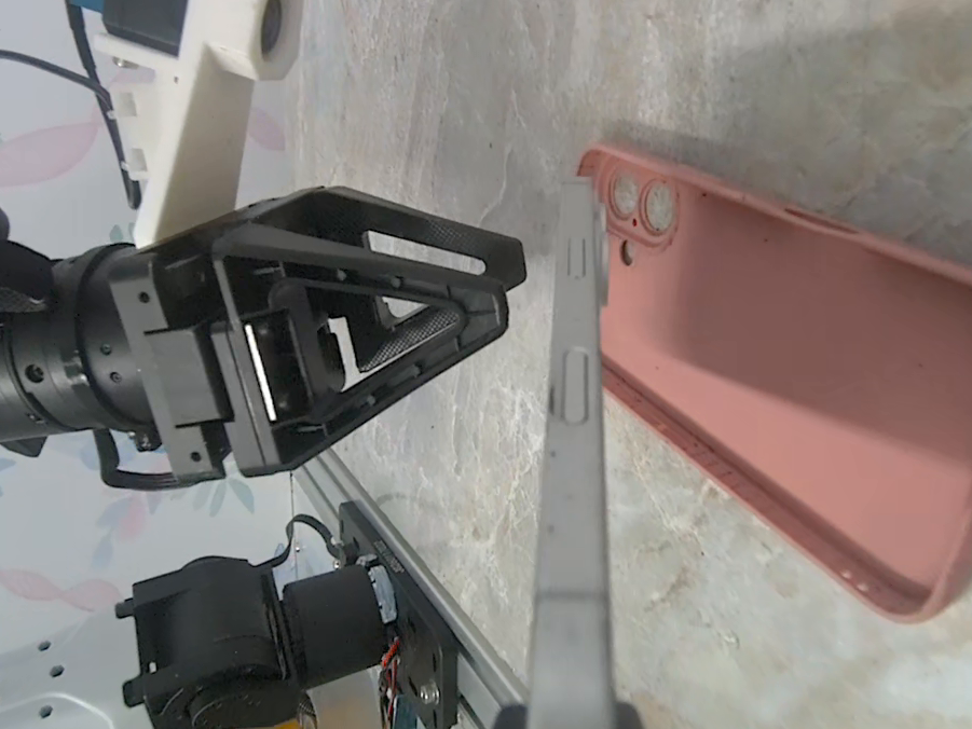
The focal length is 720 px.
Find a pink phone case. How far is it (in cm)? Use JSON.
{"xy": [838, 366], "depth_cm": 17.4}
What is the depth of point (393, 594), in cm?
46.8
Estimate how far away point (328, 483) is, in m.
0.618
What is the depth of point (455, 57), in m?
0.338
